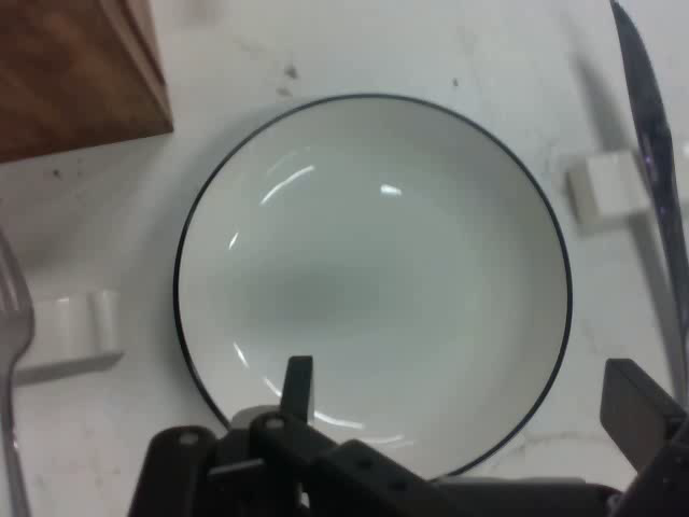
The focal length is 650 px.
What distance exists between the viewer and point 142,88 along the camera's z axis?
0.293 metres

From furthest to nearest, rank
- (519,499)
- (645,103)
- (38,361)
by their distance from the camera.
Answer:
(645,103)
(38,361)
(519,499)

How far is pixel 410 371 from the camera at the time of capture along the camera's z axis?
12.89 inches

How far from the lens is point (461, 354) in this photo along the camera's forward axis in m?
0.330

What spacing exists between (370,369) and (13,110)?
0.203 metres

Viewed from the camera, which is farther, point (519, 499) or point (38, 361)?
point (38, 361)

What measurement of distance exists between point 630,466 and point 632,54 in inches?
8.87

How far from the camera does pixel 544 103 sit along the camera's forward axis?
0.364m

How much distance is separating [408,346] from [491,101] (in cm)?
14.4

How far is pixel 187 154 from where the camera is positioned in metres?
0.346

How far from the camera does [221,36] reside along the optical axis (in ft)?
1.179

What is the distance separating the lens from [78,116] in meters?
0.306

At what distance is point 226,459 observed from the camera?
0.123 meters

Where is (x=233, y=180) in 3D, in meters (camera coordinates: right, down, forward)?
(-0.055, -0.038, 0.320)

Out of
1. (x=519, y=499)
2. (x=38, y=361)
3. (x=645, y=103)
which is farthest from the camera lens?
(x=645, y=103)

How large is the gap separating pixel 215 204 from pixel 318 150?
6.0cm

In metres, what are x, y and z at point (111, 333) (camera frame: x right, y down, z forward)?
(-0.113, 0.037, 0.316)

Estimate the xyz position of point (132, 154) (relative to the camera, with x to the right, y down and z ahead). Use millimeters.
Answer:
(-111, -54, 344)

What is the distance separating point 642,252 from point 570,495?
0.277 meters

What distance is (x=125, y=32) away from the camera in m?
0.263

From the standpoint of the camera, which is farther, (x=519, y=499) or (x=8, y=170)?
(x=8, y=170)

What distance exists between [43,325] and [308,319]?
126 mm

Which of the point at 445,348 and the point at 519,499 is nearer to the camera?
the point at 519,499
